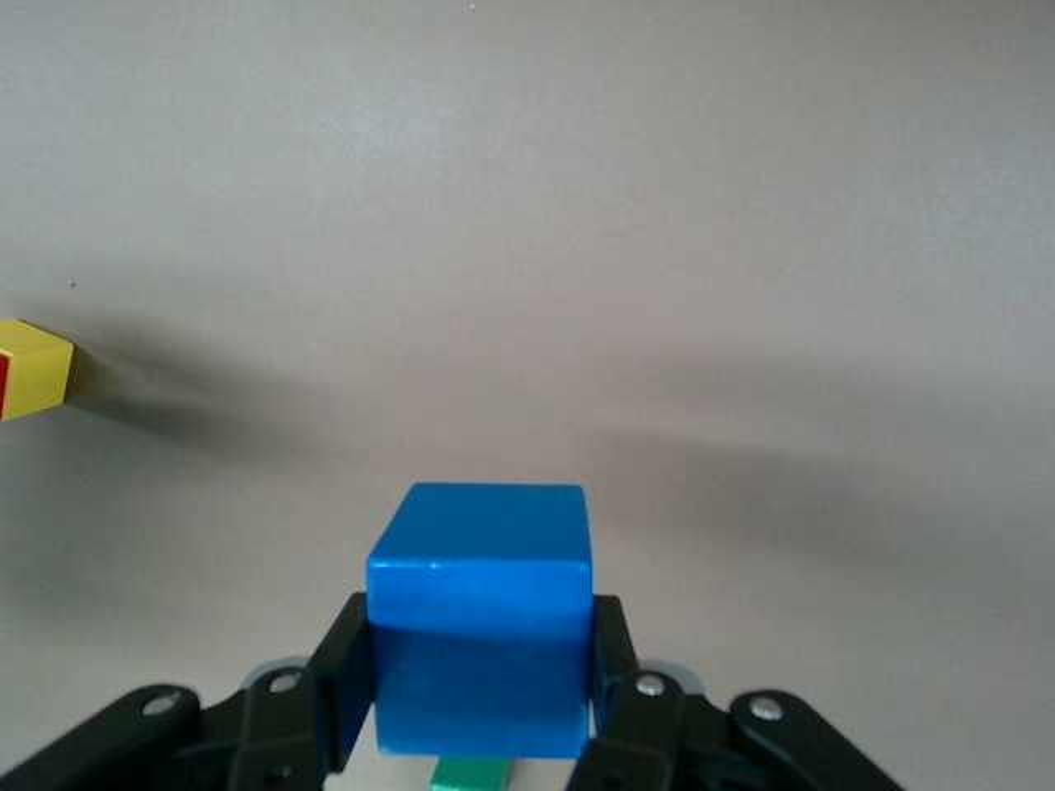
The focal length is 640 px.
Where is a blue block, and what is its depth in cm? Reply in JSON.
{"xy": [478, 635], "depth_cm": 13.3}
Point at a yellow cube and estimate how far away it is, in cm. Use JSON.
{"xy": [33, 365], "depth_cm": 42.7}
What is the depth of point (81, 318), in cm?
44.8
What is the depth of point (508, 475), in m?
0.436
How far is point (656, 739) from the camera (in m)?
0.100
